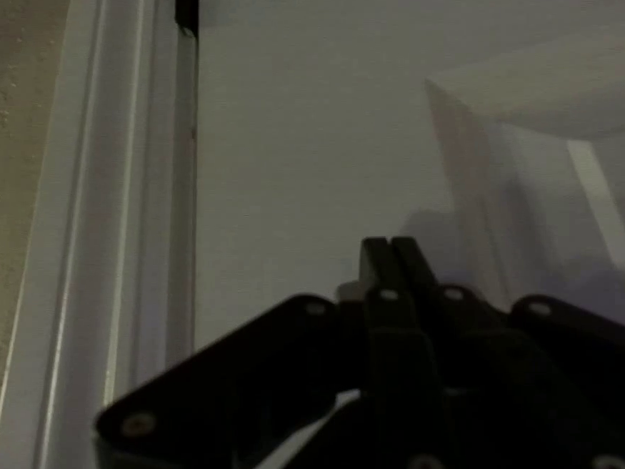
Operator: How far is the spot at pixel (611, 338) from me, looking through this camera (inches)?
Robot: Depth: 4.4 inches.
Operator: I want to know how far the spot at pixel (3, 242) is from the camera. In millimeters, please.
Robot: Estimated at 245 millimeters.
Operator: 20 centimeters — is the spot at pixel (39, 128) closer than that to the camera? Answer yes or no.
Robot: no
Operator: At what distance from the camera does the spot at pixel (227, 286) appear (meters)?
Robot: Depth: 0.218 meters.
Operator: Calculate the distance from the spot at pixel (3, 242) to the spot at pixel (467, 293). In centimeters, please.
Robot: Straight line: 21.9 centimeters.
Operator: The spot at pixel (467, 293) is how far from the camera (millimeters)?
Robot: Estimated at 129 millimeters.
